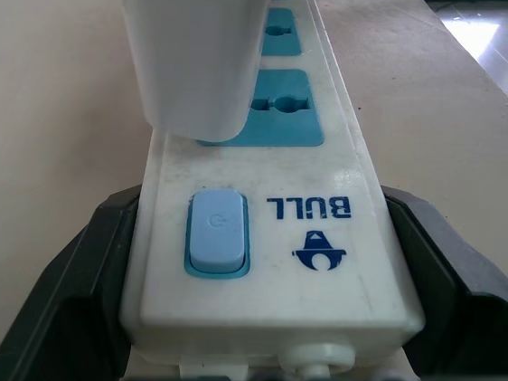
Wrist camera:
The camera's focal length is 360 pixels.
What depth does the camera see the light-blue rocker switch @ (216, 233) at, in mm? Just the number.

71

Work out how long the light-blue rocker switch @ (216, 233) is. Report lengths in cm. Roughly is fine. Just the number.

2

